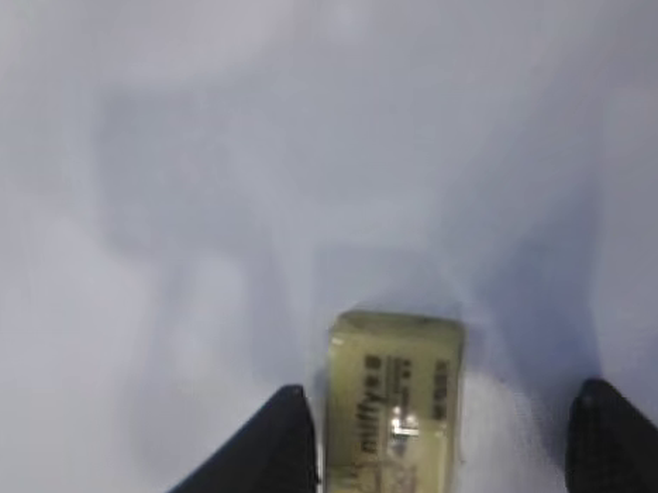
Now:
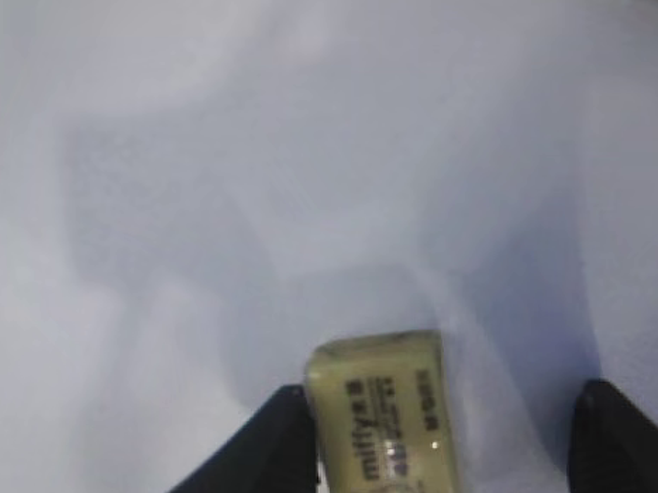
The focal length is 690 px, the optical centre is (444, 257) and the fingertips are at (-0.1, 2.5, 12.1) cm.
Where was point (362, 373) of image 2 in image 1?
[384, 351]
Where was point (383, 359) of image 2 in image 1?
[407, 342]
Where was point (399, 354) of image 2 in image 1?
[423, 340]
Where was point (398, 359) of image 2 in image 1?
[421, 345]
